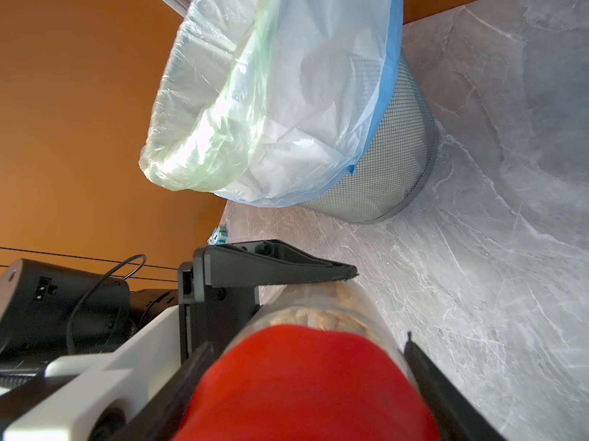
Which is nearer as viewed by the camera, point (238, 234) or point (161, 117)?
point (161, 117)

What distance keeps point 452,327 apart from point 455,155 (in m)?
0.198

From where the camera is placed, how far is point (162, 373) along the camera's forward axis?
131mm

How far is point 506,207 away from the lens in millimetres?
258

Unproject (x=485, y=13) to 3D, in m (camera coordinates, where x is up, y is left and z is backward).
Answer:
(0.266, -0.264, -0.320)

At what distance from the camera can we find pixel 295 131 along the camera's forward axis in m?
0.174

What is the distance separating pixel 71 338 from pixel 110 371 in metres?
0.088

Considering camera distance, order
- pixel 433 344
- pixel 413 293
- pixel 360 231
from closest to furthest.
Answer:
pixel 433 344, pixel 413 293, pixel 360 231

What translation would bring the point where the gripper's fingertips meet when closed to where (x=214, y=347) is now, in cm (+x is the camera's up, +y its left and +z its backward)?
(-1.7, 5.0, -4.6)

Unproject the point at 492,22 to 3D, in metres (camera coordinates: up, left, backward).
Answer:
(0.248, -0.266, -0.311)

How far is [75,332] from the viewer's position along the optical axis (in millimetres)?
157

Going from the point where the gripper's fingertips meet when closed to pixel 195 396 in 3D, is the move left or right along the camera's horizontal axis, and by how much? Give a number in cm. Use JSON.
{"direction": "left", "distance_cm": 3.3}

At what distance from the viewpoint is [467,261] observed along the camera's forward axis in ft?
0.898

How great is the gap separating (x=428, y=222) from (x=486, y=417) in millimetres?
195

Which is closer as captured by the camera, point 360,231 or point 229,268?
point 229,268

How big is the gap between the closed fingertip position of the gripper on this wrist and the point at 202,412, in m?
0.045

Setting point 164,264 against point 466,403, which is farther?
point 164,264

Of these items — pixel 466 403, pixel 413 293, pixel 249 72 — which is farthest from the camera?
pixel 413 293

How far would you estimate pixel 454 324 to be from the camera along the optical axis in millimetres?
270

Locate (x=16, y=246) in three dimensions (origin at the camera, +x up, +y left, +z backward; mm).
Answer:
(-50, 582, -555)

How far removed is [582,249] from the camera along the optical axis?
8.28 inches

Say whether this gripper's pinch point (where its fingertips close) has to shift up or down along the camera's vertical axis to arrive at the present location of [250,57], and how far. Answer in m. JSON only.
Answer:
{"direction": "up", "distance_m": 0.131}

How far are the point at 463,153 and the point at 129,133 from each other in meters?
0.700

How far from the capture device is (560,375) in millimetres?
205

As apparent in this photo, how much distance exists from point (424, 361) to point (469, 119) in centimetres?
33.5

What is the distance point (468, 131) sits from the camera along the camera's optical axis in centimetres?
30.4
